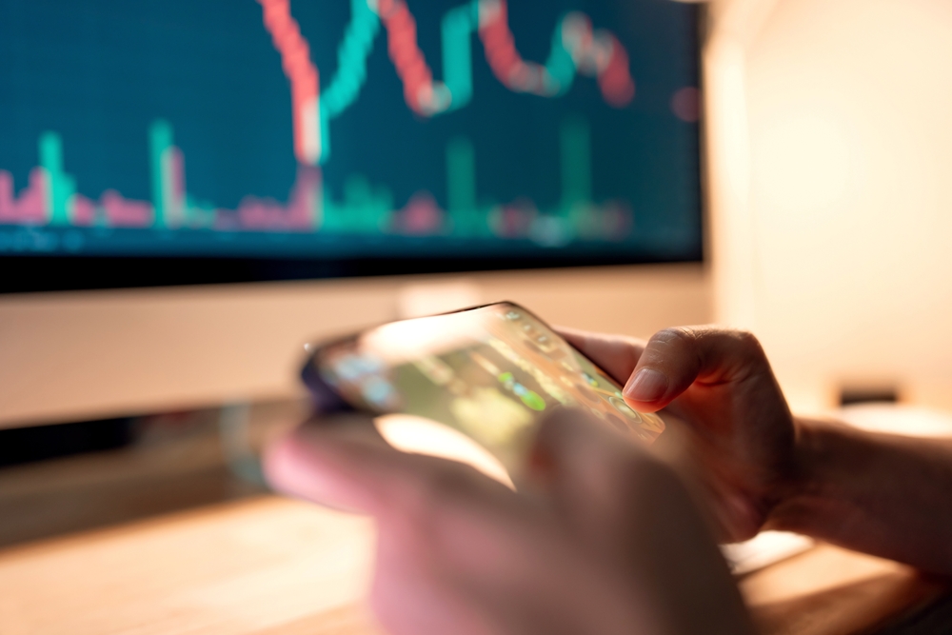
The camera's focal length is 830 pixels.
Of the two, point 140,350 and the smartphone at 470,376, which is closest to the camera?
the smartphone at 470,376
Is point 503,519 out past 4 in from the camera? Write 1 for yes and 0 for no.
1
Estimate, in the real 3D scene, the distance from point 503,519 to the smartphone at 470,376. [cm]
10.3 cm
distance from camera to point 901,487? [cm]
31.6 cm
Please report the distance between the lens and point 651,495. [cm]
19.8 cm
